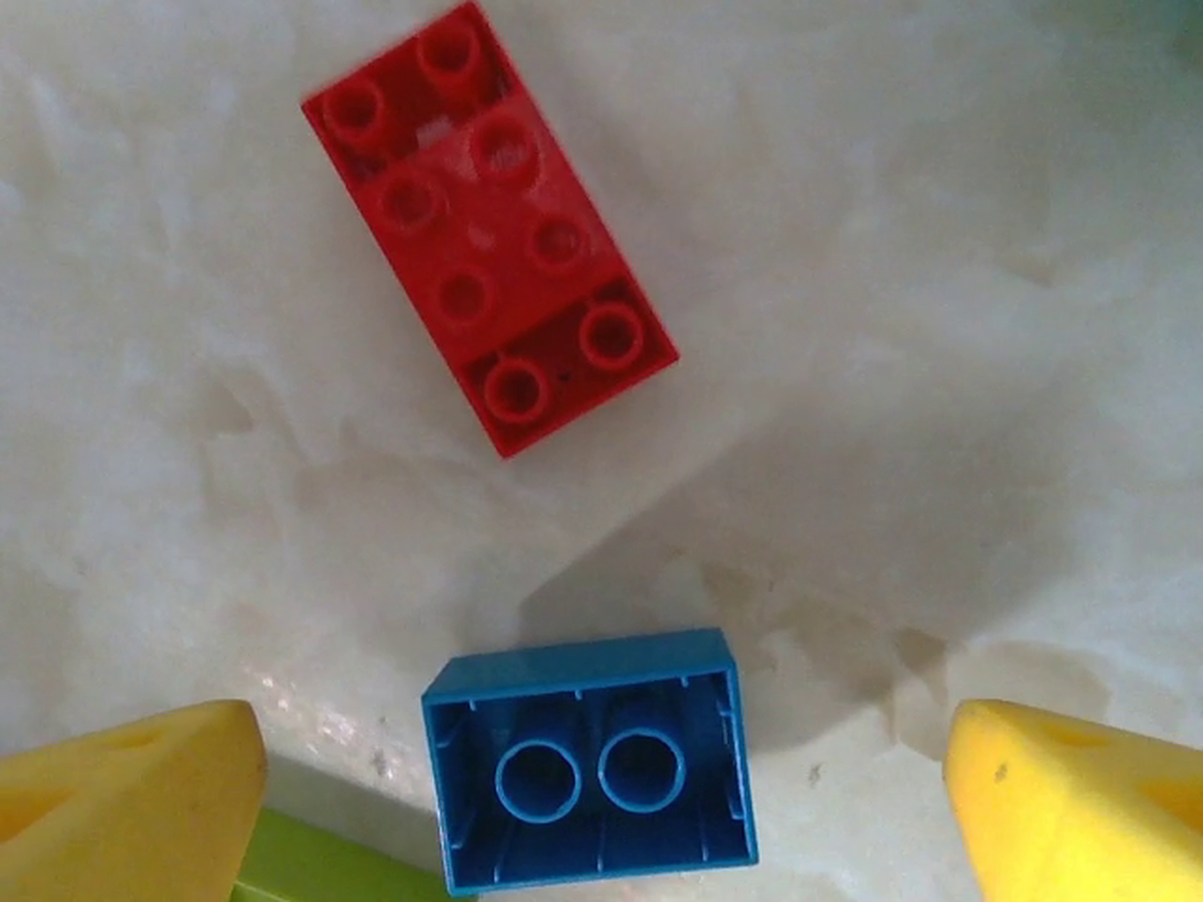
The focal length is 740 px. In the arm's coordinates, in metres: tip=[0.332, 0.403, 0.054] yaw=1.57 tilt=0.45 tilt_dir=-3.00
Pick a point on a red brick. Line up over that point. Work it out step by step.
Red brick: at (489, 245)
Spot straight below the gripper: (615, 685)
Error right in the picture: about -0.018 m
Error up in the picture: about 0.067 m
Picture right, in the arm's axes = (cos(yaw), sin(yaw)) = (cos(1.57), sin(1.57)) = (0.001, 1.000)
Picture up, in the arm's axes = (-sin(yaw), cos(yaw)) = (-1.000, 0.001)
Move = error right * picture right + error up * picture up = -0.018 * (0.001, 1.000) + 0.067 * (-1.000, 0.001) = (-0.067, -0.018) m
Target = tip + move = (0.332, 0.403) + (-0.067, -0.018) = (0.265, 0.385) m
Distance to move = sqrt((-0.067)^2 + (-0.018)^2) = 0.069 m
Lined up before the move (within 0.02 m)? 0.069 >= 0.02, so no
